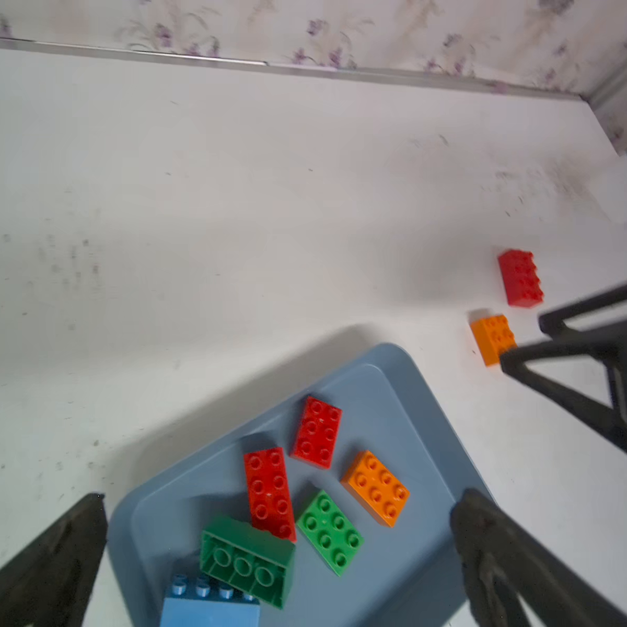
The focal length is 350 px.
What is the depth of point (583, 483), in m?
0.36
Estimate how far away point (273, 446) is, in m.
0.30
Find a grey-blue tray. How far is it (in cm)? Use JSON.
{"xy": [399, 584], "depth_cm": 29.2}
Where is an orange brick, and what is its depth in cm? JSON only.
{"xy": [371, 484], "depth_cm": 29.2}
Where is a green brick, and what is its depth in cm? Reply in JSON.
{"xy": [245, 556], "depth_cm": 23.8}
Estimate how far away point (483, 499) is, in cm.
8.7
